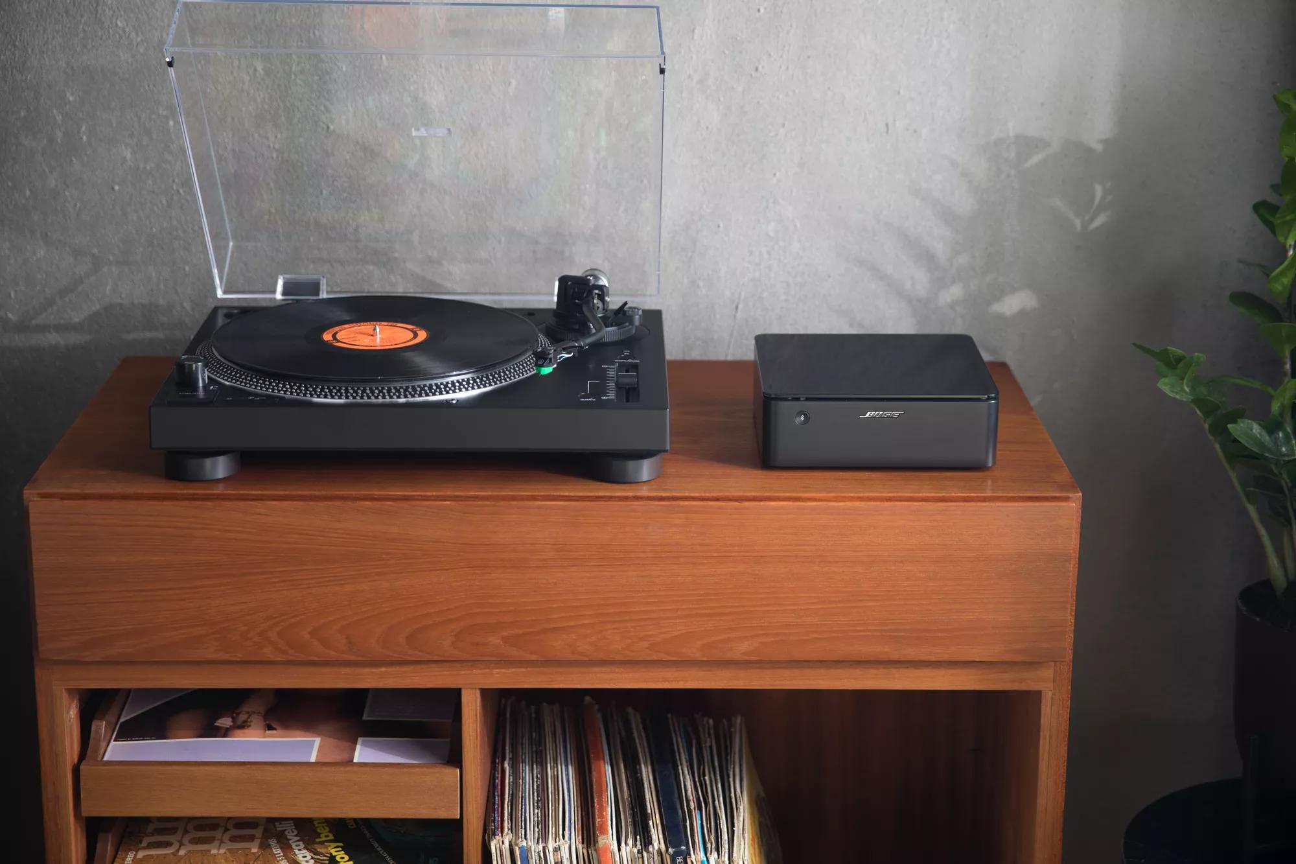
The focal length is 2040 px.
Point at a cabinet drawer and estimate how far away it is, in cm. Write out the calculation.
Position in the image: (549, 576)
Edge pixels: (36, 576), (1070, 576)
Size in pixels = 1070 - 36 = 1034 px
Real size: about 91.1 cm
Depth = focal length * real size / size in pixels = 2040 * 91.1 / 1034 = 179.7 cm
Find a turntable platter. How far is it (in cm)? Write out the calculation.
Position in the image: (372, 348)
Edge pixels: (201, 350), (543, 343)
Size in pixels = sqrt((543 - 201)^2 + (350 - 343)^2) = 342 px
Real size: about 30.7 cm
Depth = focal length * real size / size in pixels = 2040 * 30.7 / 342 = 183.1 cm
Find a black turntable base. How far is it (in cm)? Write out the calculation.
Position in the image: (413, 385)
Edge pixels: (164, 385), (662, 385)
Size in pixels = 662 - 164 = 498 px
Real size: about 43.4 cm
Depth = focal length * real size / size in pixels = 2040 * 43.4 / 498 = 177.8 cm
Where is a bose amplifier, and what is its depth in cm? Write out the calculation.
Position in the image: (873, 401)
Edge pixels: (754, 396), (998, 406)
Size in pixels = sqrt((998 - 754)^2 + (406 - 396)^2) = 244 px
Real size: about 21.8 cm
Depth = focal length * real size / size in pixels = 2040 * 21.8 / 244 = 182.3 cm
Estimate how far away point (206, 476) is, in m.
1.782
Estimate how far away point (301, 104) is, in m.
1.981
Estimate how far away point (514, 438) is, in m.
1.761
